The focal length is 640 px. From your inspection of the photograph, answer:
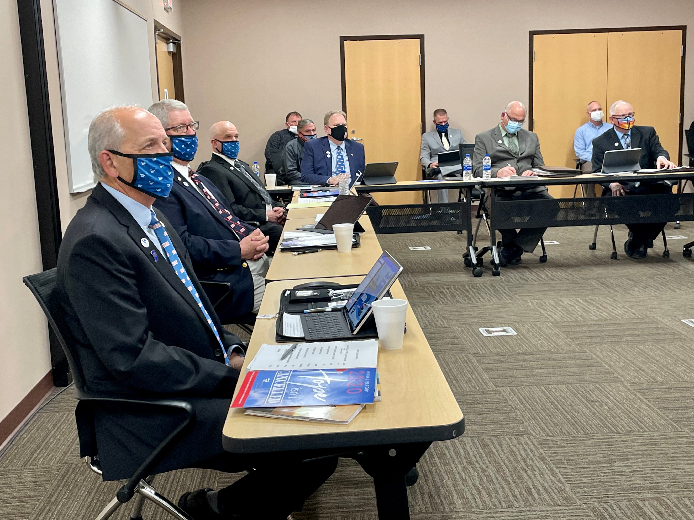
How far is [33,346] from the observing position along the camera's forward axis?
2953mm

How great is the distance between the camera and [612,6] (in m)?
8.47

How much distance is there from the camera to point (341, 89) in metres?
8.48

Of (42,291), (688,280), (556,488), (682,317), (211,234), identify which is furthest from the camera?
(688,280)

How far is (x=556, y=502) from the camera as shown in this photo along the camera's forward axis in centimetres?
201

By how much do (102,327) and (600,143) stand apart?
558 centimetres

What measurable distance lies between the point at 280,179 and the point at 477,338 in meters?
4.70

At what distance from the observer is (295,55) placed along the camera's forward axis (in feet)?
27.5

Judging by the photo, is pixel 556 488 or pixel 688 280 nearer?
pixel 556 488

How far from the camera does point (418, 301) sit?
4.38 m

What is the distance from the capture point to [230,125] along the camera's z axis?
3990 mm

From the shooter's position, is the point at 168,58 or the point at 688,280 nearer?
the point at 688,280

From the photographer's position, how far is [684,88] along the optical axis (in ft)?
28.5

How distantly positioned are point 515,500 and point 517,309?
7.26 feet

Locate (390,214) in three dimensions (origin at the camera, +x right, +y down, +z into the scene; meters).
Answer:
(0.34, -0.36, 5.04)

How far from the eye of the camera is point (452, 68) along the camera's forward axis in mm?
8508

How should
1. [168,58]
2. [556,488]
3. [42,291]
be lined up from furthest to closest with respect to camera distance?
1. [168,58]
2. [556,488]
3. [42,291]

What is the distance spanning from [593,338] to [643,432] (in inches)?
44.5

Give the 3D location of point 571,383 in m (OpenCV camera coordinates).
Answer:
(1.02, 0.56, 2.92)

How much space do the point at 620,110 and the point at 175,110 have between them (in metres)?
4.38

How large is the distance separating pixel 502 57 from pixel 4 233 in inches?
287

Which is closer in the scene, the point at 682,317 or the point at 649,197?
the point at 682,317

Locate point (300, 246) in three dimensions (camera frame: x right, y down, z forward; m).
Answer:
(-0.20, -0.06, 2.71)
